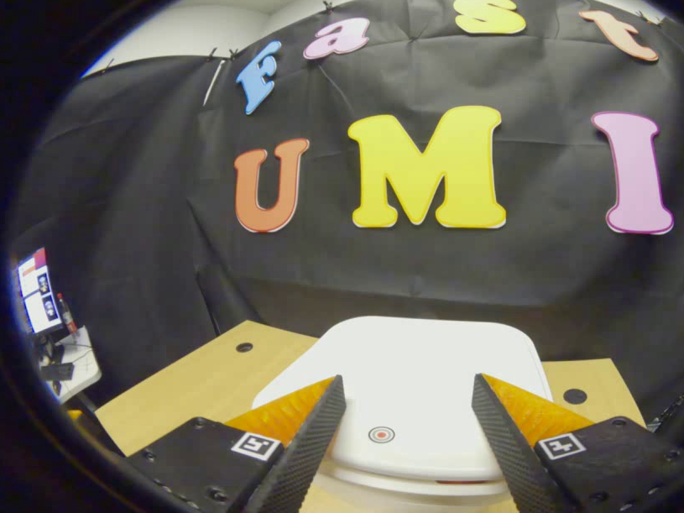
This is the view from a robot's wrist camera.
What's the length of the vector from the white lid @ x=409, y=376 to the wooden table @ x=206, y=380? A rough figure will do.

Estimated: 657 millimetres.

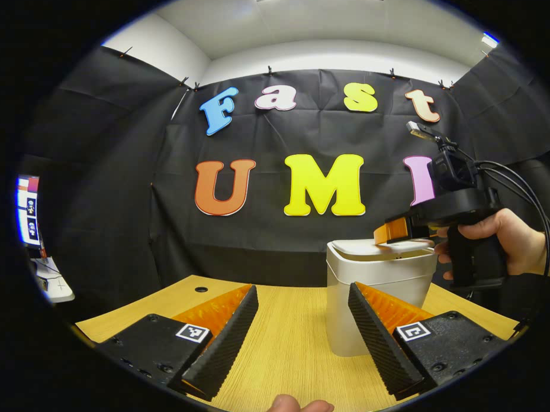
What's the length of the vector from the spot at x=307, y=173 to the wooden table @ x=290, y=339? A rough figure will do.

Estimated: 678 millimetres.

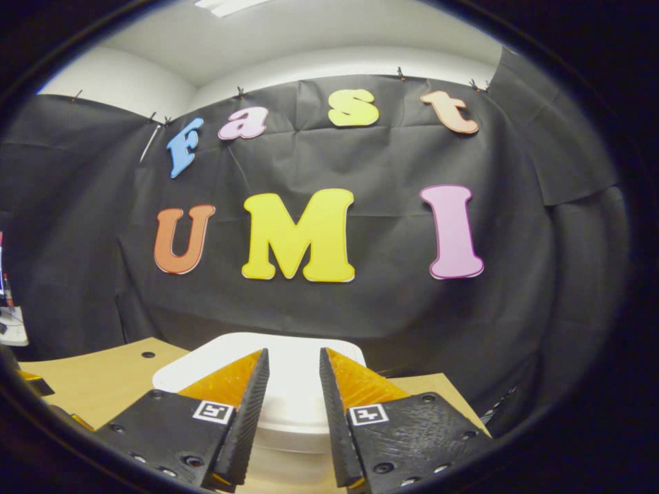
What's the length of the vector from the spot at x=222, y=116 to the spot at x=187, y=105? A rough figure will do.

Estimated: 712 millimetres.

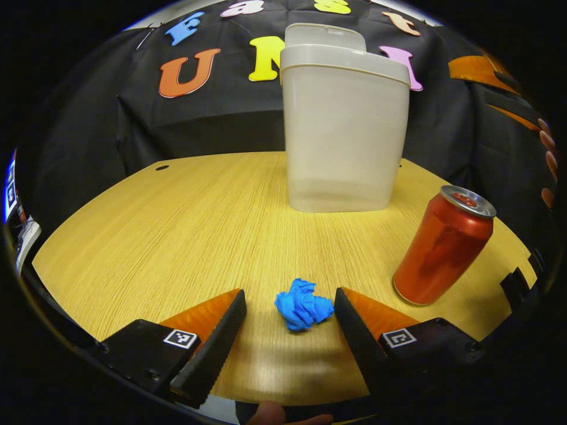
What's the length of the vector from the bin @ x=344, y=130 to the table @ x=165, y=236? A rough figure will do.

Estimated: 291 millimetres.

